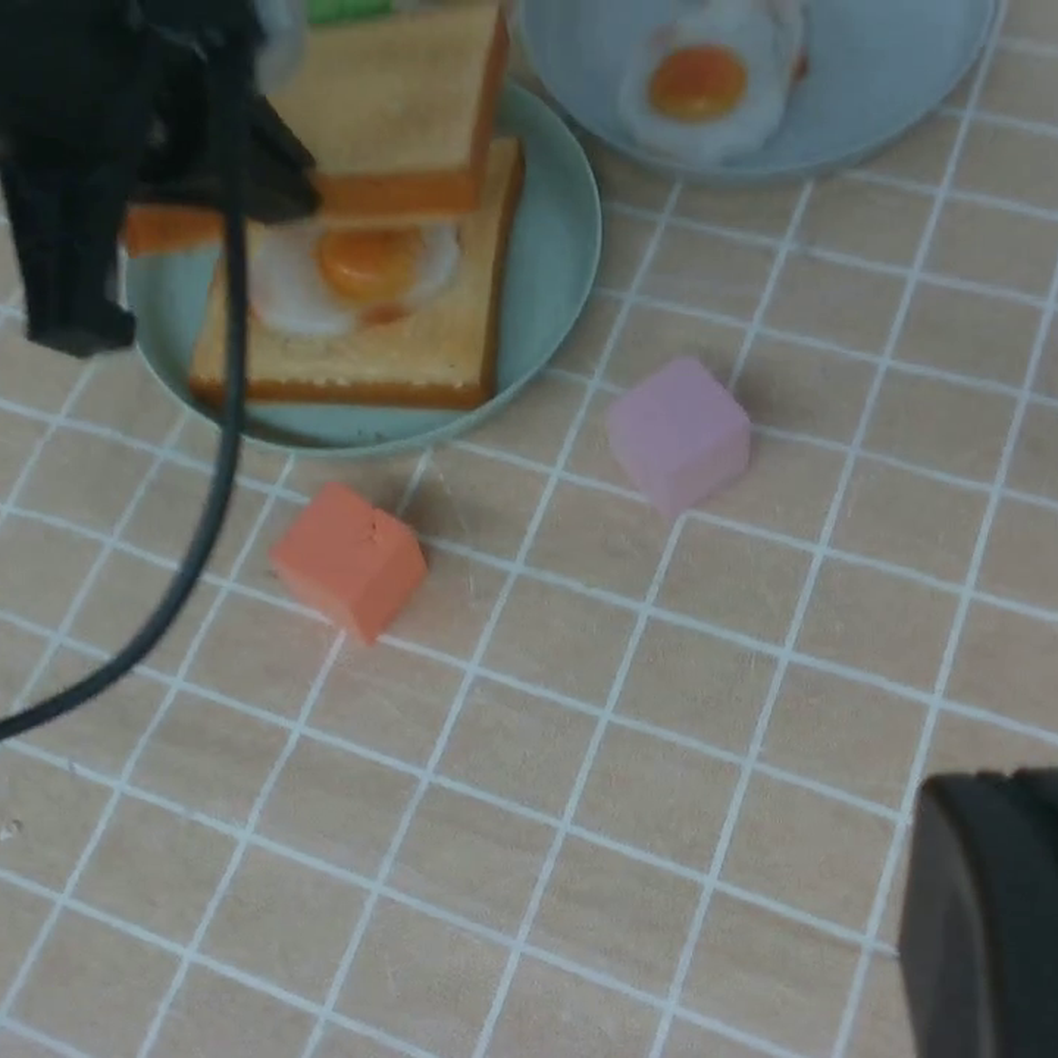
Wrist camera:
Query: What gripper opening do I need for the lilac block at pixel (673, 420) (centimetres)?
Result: It measures about 4.3 cm.
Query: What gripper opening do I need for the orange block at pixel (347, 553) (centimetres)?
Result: It measures about 4.7 cm.
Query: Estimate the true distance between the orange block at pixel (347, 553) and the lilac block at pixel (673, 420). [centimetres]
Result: Estimated: 11.7 cm.
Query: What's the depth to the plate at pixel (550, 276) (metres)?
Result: Looks like 0.510 m.
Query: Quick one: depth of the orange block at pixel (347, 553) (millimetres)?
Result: I'd say 441 mm.
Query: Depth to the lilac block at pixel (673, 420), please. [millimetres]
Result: It's about 444 mm away.
